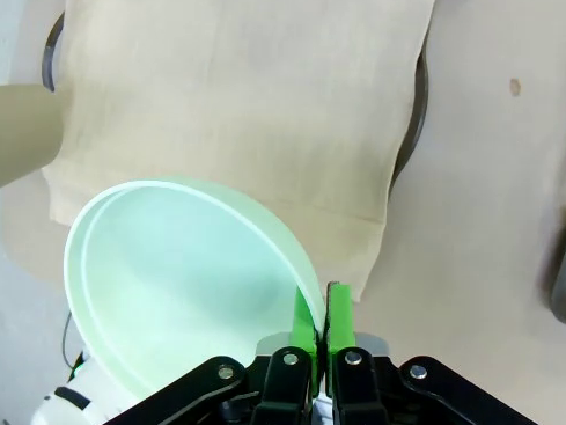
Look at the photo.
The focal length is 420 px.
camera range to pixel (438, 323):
0.389 m
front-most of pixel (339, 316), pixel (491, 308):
Pixel (339, 316)
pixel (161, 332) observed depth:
0.170 m
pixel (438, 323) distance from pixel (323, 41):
0.294 m
